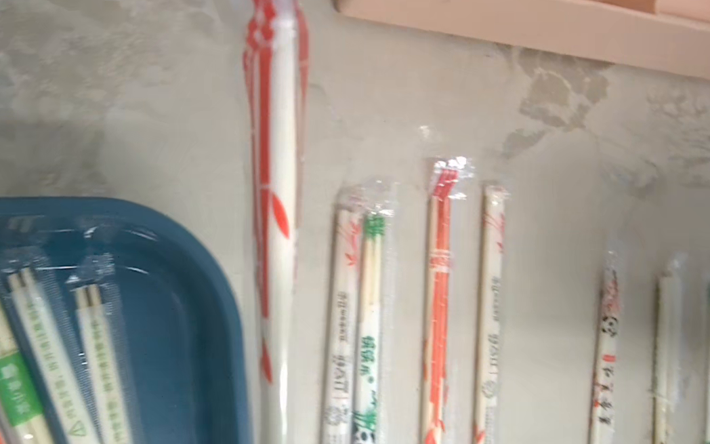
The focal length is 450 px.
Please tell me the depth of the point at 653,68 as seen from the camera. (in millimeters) 326
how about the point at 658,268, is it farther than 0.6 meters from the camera No
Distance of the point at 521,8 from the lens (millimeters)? 250
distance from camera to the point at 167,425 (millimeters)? 192
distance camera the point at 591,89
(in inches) 12.6
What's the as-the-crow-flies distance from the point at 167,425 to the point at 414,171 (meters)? 0.178
